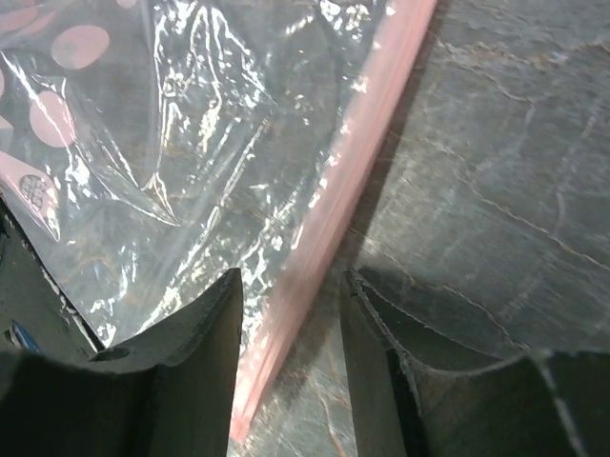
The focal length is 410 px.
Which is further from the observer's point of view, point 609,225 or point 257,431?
point 257,431

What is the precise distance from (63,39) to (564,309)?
11.86 inches

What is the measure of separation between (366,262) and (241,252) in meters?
0.060

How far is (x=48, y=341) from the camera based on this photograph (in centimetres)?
29.0

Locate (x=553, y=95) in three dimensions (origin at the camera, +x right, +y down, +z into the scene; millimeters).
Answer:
(69, -37, 115)

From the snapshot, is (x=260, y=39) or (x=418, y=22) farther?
(x=260, y=39)

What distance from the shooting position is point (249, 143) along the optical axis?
177mm

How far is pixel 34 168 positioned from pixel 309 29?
8.95 inches

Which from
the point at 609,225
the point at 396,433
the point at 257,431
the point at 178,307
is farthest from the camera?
the point at 178,307

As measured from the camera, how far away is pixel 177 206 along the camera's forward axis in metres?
0.205

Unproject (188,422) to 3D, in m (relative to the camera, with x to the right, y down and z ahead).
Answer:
(-0.020, 0.033, 0.069)

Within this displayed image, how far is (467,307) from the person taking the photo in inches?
5.15

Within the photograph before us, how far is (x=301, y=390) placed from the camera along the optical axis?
0.168 m

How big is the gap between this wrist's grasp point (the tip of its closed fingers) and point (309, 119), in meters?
0.061

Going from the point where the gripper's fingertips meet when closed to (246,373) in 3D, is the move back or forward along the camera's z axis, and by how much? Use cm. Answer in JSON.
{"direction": "forward", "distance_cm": 3.0}

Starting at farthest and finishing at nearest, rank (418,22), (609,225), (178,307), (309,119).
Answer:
(178,307) > (309,119) > (418,22) > (609,225)

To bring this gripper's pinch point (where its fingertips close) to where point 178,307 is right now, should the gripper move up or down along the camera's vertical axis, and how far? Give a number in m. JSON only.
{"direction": "down", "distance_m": 0.023}

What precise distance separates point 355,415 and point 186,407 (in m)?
0.055

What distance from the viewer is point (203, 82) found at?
19.1 cm

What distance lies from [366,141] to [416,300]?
0.189 feet

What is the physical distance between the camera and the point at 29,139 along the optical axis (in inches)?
10.98

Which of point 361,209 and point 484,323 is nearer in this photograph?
point 484,323

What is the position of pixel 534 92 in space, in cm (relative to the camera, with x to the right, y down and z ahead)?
(6.5, -3.9, 11.8)

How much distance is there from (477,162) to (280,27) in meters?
0.095

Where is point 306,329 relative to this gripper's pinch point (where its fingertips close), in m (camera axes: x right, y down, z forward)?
(0.006, 0.024, 0.017)

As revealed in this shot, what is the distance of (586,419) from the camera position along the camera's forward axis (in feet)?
0.103

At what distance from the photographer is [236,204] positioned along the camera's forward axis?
18.3cm
